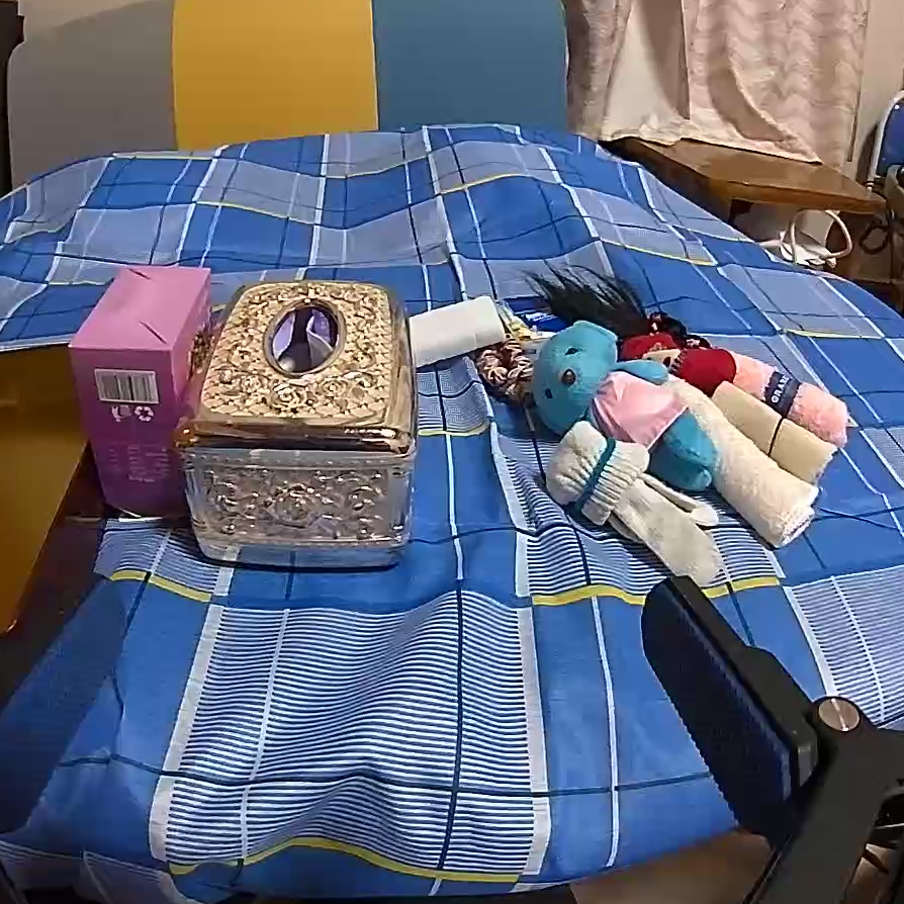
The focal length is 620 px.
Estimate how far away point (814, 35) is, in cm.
107.3
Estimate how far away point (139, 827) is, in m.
0.205
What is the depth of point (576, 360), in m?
0.408
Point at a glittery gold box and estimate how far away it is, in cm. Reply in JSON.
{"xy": [299, 437], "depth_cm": 28.9}
